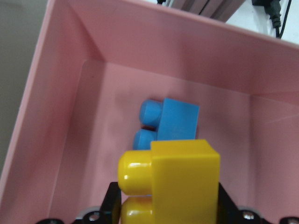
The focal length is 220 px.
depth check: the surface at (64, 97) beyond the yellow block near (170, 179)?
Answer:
Yes
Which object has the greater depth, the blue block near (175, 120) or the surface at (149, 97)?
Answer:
surface at (149, 97)
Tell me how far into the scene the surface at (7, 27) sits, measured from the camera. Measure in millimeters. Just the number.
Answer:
244
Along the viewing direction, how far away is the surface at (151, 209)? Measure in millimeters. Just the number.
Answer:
131
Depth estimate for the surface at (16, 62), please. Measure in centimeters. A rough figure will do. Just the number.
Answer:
24
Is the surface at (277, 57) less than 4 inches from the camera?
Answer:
No
